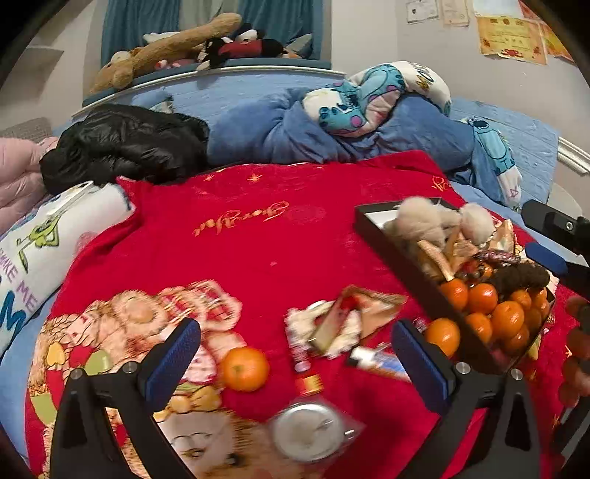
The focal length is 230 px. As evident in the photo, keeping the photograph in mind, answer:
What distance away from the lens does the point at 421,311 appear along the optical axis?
227mm

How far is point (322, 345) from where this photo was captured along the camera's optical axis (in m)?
0.173

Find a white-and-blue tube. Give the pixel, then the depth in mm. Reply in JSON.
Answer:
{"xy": [380, 363], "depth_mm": 168}

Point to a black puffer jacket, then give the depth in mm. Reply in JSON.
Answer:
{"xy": [125, 144], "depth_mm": 453}

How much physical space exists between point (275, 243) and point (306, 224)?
0.072 m

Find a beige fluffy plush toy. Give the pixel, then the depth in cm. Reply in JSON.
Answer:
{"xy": [424, 225], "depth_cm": 23.2}

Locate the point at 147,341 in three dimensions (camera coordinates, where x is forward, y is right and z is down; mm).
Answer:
(183, -152, 91)

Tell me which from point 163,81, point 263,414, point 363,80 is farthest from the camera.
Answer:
point 163,81

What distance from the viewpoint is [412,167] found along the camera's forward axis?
0.569 m

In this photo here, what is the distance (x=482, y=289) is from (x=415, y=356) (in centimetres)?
17.6

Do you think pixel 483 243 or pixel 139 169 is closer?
pixel 483 243

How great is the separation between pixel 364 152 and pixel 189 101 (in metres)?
0.917

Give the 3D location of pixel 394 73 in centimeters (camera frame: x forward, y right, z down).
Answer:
(49.3, 31.4, -57.1)

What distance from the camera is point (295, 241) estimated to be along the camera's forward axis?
1.101 ft

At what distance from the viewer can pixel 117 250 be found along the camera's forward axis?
30.1cm

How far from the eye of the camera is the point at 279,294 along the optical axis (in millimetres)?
249

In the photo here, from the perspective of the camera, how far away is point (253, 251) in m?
0.315

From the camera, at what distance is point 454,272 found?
0.702 ft

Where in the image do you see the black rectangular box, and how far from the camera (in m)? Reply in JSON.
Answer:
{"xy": [389, 242], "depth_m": 0.274}

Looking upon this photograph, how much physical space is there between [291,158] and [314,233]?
39.9 centimetres

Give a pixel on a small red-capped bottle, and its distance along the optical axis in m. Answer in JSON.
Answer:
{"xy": [304, 369], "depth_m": 0.170}

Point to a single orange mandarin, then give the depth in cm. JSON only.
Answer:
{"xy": [244, 369], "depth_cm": 15.5}

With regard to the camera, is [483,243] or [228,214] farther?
[228,214]
